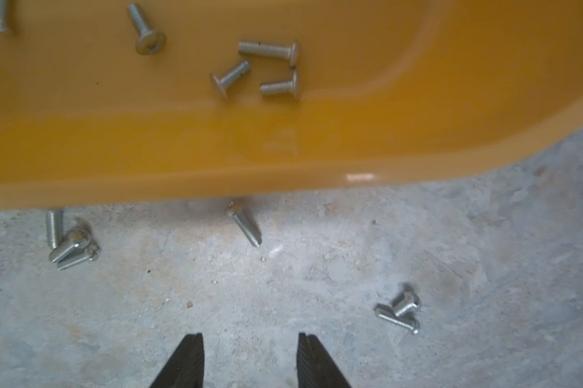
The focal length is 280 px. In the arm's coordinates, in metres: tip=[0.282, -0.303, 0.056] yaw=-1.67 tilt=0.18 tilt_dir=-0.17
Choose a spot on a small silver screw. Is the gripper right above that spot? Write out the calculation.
Small silver screw: pixel (151, 41)
Where the gripper would land: (252, 266)
Offset right in the image ≈ -0.037 m
Offset up in the image ≈ 0.094 m
Image right, in the arm's axes = (cos(yaw), sin(yaw)) = (cos(-1.67), sin(-1.67)) = (-0.099, -0.995)
Image up, in the arm's axes = (-sin(yaw), cos(yaw)) = (0.995, -0.099)
Move = offset right × image right + offset up × image up = -0.037 × (-0.099, -0.995) + 0.094 × (0.995, -0.099) = (0.097, 0.028) m
New position = tip + move = (0.282, -0.303) + (0.097, 0.028) = (0.379, -0.275) m
Length of the move = √(0.097² + 0.028²) = 0.101 m
Lined up (within 0.02 m)? 0.101 ≥ 0.02, so no
